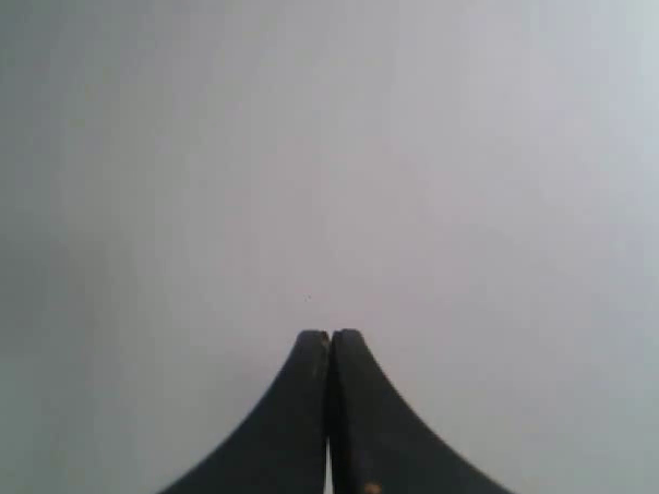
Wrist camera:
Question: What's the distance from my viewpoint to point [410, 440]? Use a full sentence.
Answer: The distance from the camera to point [410, 440] is 7.7 cm.

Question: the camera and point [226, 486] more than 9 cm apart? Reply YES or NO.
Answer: NO.

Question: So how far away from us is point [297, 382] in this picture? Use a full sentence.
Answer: Point [297, 382] appears at a camera distance of 9.2 cm.

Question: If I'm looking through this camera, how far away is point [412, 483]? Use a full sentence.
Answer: From the viewpoint of this photo, point [412, 483] is 6.5 cm away.

